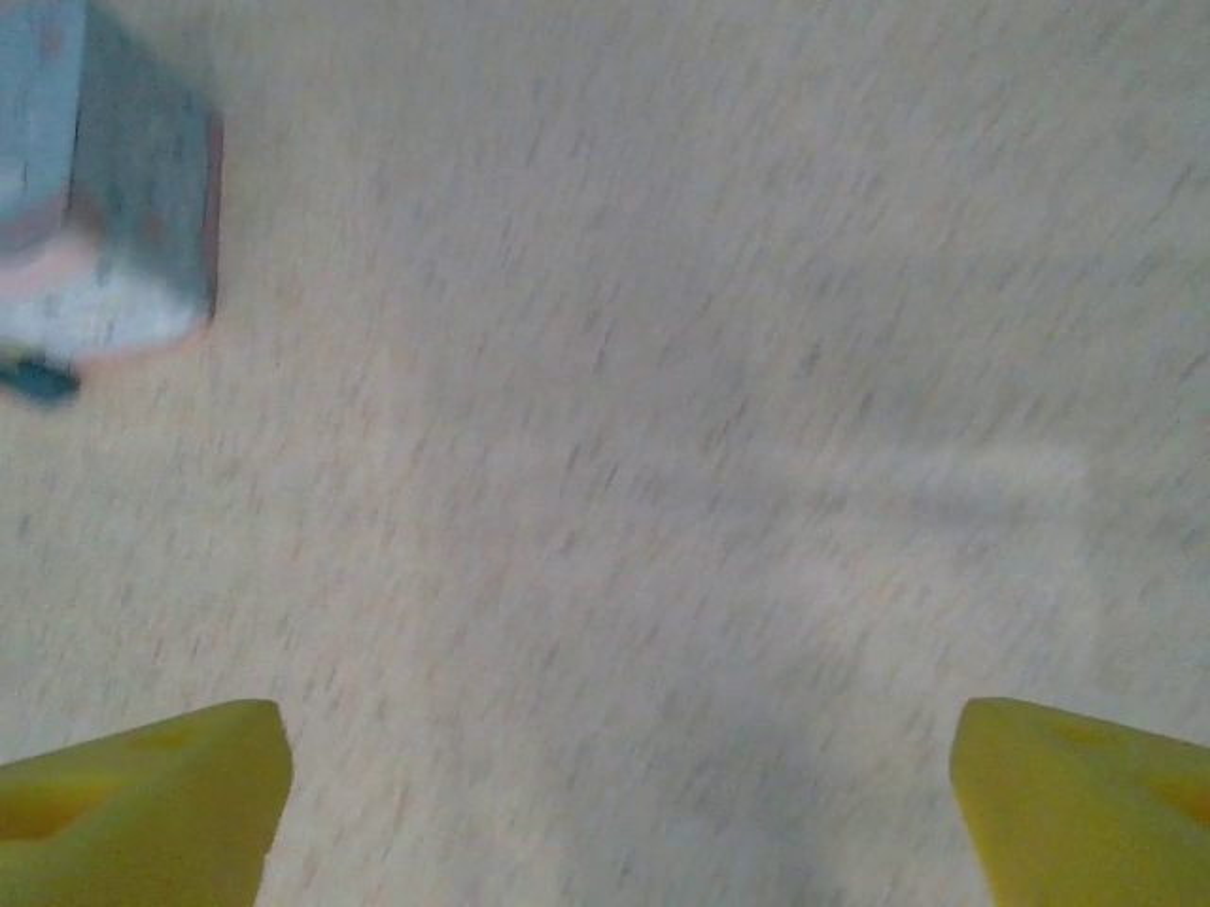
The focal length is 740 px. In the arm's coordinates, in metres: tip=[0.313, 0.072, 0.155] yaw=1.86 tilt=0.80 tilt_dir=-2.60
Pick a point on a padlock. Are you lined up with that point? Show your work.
Padlock: at (38, 378)
Spot straight below the gripper: (736, 714)
Error right in the image ~ -0.292 m
Error up in the image ~ 0.140 m
Image right, in the arm's axes = (cos(yaw), sin(yaw)) = (cos(1.86), sin(1.86)) = (-0.285, 0.958)
Image up, in the arm's axes = (-sin(yaw), cos(yaw)) = (-0.958, -0.285)
Move = error right * image right + error up * image up = -0.292 * (-0.285, 0.958) + 0.140 * (-0.958, -0.285) = (-0.051, -0.320) m
New position = tip + move = (0.313, 0.072) + (-0.051, -0.320) = (0.262, -0.248) m
Distance to move = sqrt((-0.051)**2 + (-0.320)**2) = 0.324 m
Lined up (within 0.02 m)? 0.324 >= 0.02, so no
